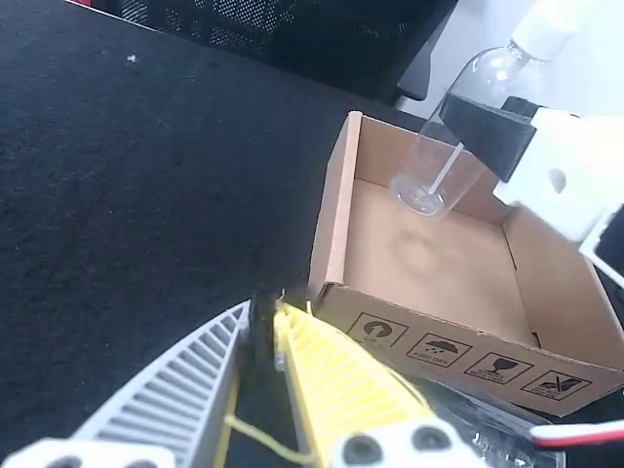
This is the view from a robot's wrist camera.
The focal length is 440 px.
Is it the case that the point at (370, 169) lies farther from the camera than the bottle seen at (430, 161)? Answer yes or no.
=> yes
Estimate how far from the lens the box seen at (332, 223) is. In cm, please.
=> 22.4
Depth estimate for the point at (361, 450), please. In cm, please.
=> 7.4
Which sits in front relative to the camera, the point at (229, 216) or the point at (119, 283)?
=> point at (119, 283)
